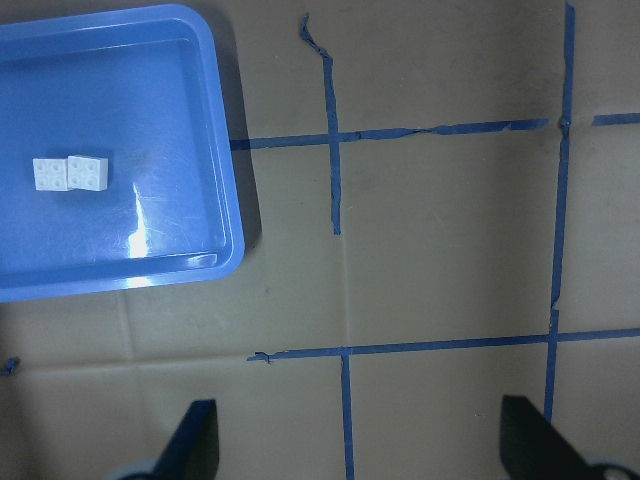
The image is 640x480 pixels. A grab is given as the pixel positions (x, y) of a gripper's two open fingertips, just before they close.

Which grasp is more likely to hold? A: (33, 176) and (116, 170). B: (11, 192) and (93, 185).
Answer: A

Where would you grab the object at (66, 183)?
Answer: [[71, 145], [77, 199]]

